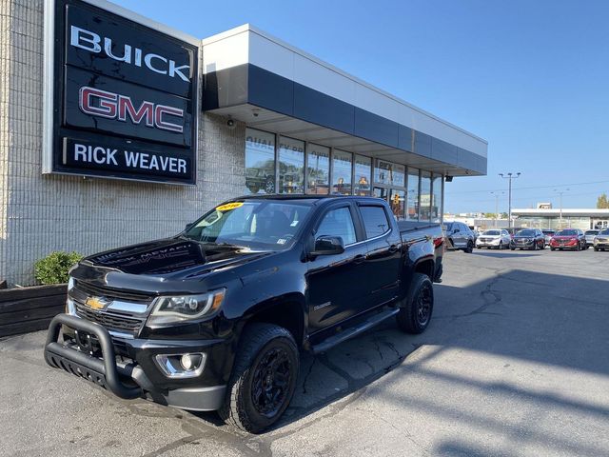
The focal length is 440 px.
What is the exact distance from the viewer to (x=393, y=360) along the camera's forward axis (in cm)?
521

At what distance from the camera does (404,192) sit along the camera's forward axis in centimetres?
1902

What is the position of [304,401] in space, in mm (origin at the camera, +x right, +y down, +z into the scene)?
(-4, 1590, 4055)

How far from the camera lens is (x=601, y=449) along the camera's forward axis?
130 inches

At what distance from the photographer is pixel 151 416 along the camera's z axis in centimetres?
368

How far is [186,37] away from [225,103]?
160 cm

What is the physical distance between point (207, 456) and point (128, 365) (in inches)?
33.4

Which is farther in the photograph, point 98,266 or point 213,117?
point 213,117

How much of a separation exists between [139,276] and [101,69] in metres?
5.88

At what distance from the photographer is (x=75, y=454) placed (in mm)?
3109

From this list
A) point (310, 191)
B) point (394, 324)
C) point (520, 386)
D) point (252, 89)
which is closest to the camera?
point (520, 386)

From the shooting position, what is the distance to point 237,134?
10672mm

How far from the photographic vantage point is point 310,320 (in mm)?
4023

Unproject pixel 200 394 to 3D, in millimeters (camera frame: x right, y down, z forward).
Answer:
(-717, 1142, 3029)

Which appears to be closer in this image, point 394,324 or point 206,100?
point 394,324

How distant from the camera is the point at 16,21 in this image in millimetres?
6855

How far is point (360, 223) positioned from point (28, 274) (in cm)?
554

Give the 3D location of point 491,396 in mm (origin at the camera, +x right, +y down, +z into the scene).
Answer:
(1810, 1625, 4262)

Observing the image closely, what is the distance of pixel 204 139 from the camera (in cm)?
988

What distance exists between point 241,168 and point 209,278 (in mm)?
7906

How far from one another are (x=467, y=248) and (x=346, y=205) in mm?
20138

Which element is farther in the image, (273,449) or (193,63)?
(193,63)

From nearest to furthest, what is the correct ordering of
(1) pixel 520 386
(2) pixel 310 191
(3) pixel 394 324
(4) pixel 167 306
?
(4) pixel 167 306
(1) pixel 520 386
(3) pixel 394 324
(2) pixel 310 191
